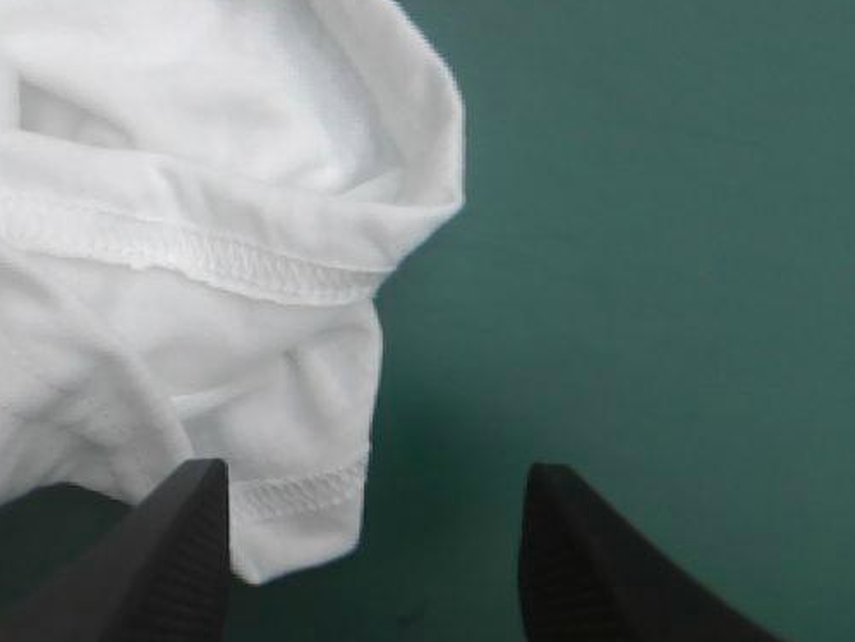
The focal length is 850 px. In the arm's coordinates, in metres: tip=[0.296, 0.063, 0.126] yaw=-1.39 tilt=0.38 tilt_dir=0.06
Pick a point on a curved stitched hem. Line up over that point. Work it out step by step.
Curved stitched hem: at (256, 502)
Going straight down, the gripper lands at: (363, 471)
Error right in the image ≈ -0.019 m
Error up in the image ≈ -0.006 m
Image right, in the arm's axes = (cos(yaw), sin(yaw)) = (cos(-1.39), sin(-1.39)) = (0.180, -0.984)
Image up, in the arm's axes = (-sin(yaw), cos(yaw)) = (0.984, 0.180)
Move = error right * image right + error up * image up = -0.019 * (0.180, -0.984) + (-0.006) * (0.984, 0.180) = (-0.009, 0.018) m
Goal = tip + move = (0.296, 0.063) + (-0.009, 0.018) = (0.287, 0.081) m
Length of the move = sqrt((-0.009)^2 + 0.018^2) = 0.02012 m
Lined up before the move (within 0.02 m)? 0.02012 >= 0.02, so no
